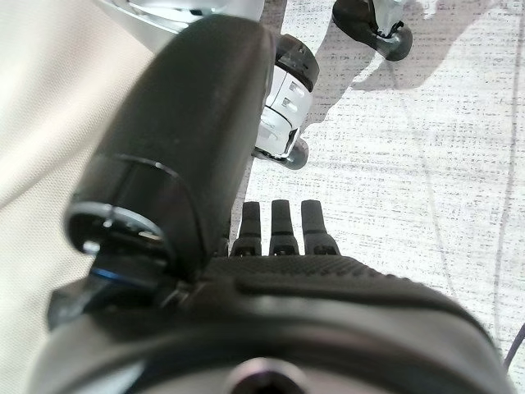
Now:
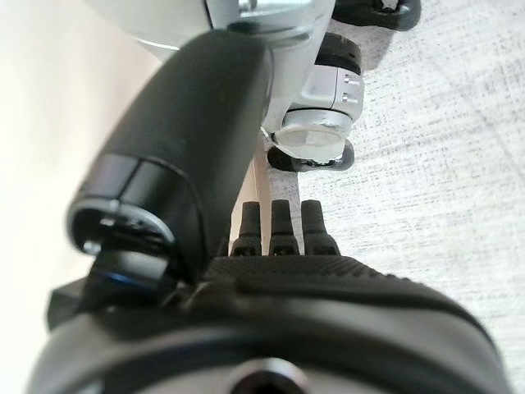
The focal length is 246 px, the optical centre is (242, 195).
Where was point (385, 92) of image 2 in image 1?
[353, 111]
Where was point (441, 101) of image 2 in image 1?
[395, 137]
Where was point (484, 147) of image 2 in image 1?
[413, 189]
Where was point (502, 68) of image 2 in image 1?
[455, 126]
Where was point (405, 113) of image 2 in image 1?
[362, 137]
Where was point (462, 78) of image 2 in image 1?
[419, 123]
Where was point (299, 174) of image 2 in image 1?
[255, 160]
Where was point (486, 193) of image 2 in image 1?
[399, 228]
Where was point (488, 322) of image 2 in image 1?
hidden
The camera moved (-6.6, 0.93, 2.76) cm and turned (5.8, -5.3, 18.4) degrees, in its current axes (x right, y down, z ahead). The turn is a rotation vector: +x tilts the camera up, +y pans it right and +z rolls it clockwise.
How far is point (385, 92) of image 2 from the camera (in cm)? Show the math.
Same point in image 1: (353, 111)
Lens distortion: small
Corrected for the turn = (353, 111) rotated by (-5.8, 5.3, -18.4) degrees = (348, 101)
Shift in x = 348 − 385 = -37 px
Pixels from centre = 348 − 242 = 106 px
Depth = (focal length × move right − pixels from centre × move ahead) / shift = (246 × (-6.6) − 106 × 2.76) / (-37) = (-1623.6 − 292.56) / (-37) = -1916.16 / (-37) = 51.8 cm
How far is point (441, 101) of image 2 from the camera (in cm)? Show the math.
Same point in image 1: (395, 137)
Lens distortion: small
Corrected for the turn = (395, 137) rotated by (-5.8, 5.3, -18.4) degrees = (399, 110)
Shift in x = 399 − 441 = -42 px
Pixels from centre = 399 − 242 = 157 px
Depth = (focal length × move right − pixels from centre × move ahead) / shift = (246 × (-6.6) − 157 × 2.76) / (-42) = (-1623.6 − 433.32) / (-42) = -2056.92 / (-42) = 49.0 cm
